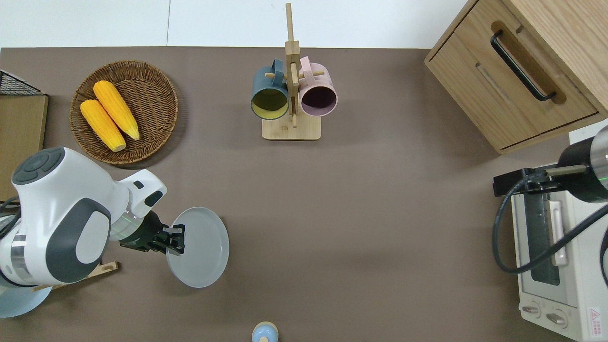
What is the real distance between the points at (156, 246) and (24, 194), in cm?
31.2
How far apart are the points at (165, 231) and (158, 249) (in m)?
0.091
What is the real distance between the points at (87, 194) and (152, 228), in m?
0.162
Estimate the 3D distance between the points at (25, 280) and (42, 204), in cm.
9.8
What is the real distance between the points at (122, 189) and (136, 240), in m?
0.103
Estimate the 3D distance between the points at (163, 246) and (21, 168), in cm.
29.3
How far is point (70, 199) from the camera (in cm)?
43.1
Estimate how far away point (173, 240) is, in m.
0.685
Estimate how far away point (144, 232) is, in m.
0.581
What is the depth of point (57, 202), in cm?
41.9
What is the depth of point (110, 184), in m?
0.495
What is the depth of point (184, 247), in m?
0.717
